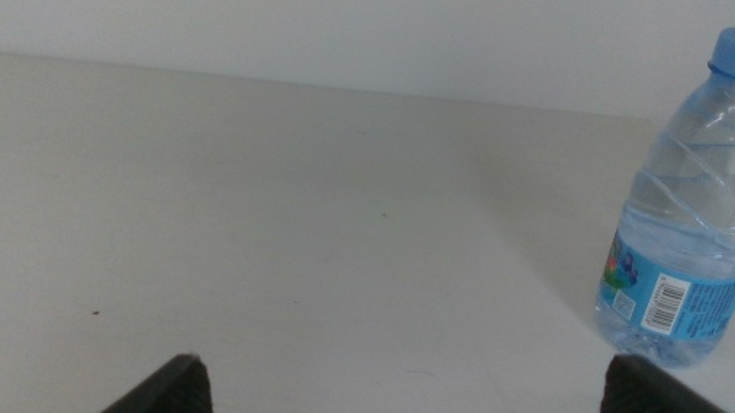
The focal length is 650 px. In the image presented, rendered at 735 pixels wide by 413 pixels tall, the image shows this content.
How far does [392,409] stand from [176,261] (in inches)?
6.28

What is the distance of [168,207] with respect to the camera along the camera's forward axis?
0.430 m

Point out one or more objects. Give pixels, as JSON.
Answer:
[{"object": "small clear blue-capped bottle", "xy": [696, 210]}]

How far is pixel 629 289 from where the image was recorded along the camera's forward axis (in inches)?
12.80

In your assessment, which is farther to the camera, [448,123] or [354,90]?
[354,90]

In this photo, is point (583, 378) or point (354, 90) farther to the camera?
point (354, 90)

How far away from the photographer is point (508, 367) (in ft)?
1.083

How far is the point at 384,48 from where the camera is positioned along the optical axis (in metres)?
0.604

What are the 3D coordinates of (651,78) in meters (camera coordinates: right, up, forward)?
(0.259, 0.116, 0.600)

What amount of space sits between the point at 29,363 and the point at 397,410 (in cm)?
17.4

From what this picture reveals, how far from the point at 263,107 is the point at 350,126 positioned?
3.12 inches

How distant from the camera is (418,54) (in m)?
0.604

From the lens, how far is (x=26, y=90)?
22.03 inches

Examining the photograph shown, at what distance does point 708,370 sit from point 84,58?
57.8 cm

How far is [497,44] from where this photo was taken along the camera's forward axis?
0.593 meters

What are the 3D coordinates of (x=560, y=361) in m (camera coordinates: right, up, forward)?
(0.100, -0.080, 0.336)

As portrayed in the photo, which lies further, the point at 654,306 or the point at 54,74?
the point at 54,74

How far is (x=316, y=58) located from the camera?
2.014 ft
